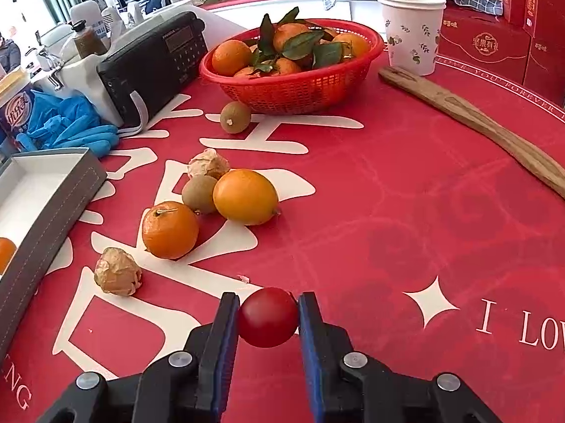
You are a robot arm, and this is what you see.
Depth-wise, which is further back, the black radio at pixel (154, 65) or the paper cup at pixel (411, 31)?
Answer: the black radio
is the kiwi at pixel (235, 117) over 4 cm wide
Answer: no
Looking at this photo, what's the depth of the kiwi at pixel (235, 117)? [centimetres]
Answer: 23.5 cm
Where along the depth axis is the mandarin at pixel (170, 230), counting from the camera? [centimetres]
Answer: 16.3 cm
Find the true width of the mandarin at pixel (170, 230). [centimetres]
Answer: 3.5 cm
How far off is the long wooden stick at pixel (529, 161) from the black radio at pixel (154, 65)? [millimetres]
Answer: 363 mm
